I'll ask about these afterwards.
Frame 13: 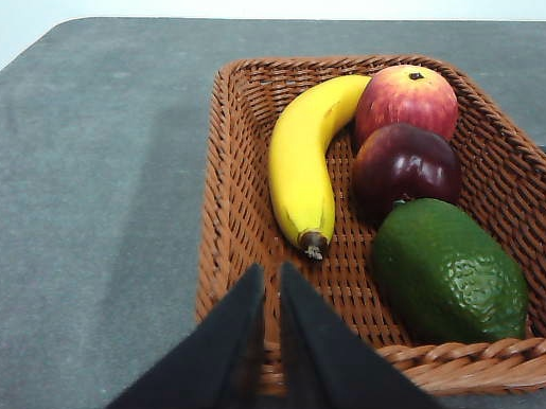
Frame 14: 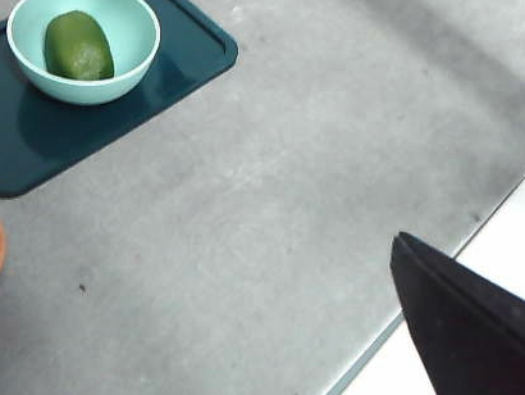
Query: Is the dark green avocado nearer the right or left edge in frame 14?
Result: left
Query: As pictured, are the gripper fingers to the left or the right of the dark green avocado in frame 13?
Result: left
